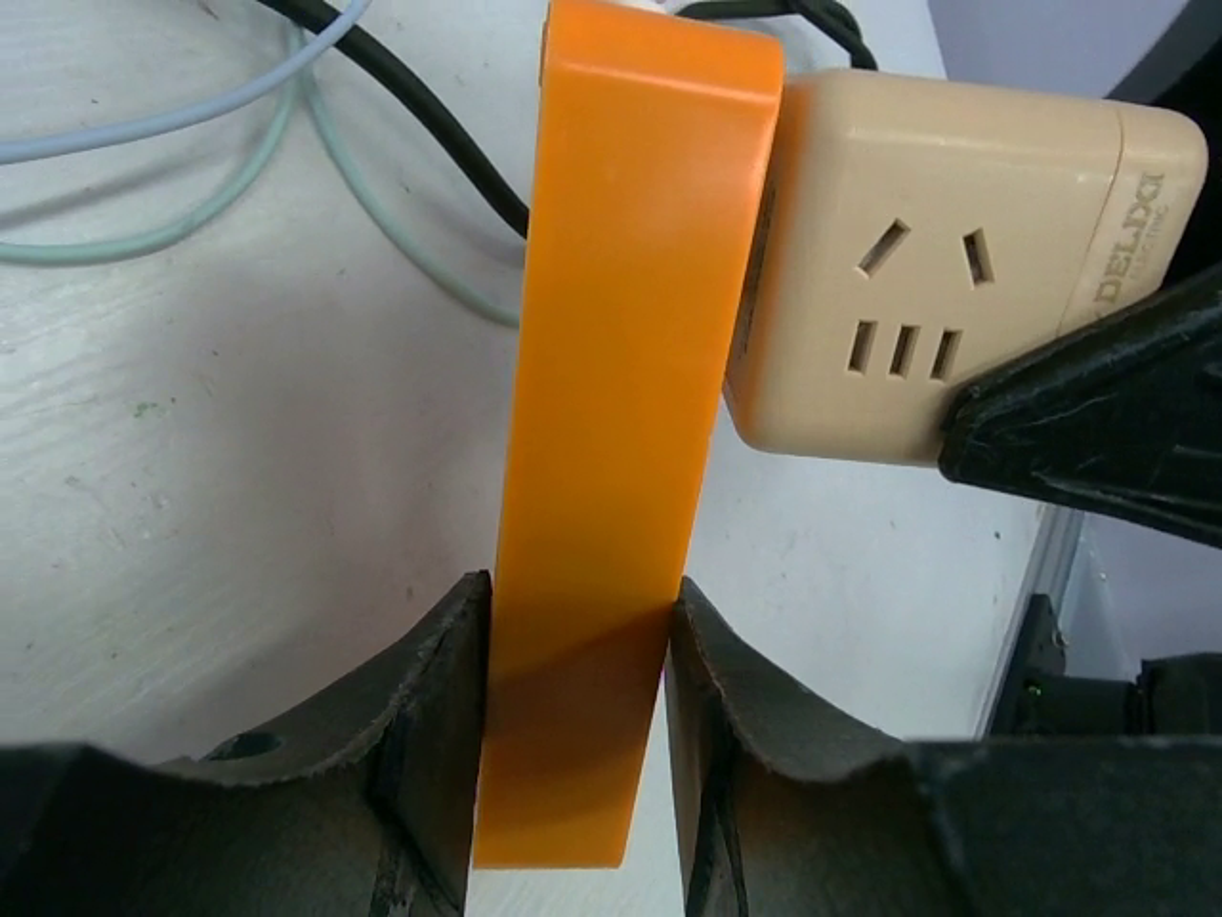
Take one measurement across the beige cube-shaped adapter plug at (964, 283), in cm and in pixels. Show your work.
True size ≈ 4.3 cm
Opposite edges: (951, 398), (988, 87)
Apparent size = √((988 − 951)² + (398 − 87)²) = 313 px
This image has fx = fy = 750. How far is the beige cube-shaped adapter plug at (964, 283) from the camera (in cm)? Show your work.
Depth = focal length × true size ÷ apparent size = 750 × 4.3 ÷ 313 = 10.3 cm
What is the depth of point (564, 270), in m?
0.098
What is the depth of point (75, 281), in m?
0.137
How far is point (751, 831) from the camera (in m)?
0.061
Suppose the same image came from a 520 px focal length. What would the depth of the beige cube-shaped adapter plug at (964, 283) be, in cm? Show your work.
Depth = focal length × true size ÷ apparent size = 520 × 4.3 ÷ 313 = 7.1 cm
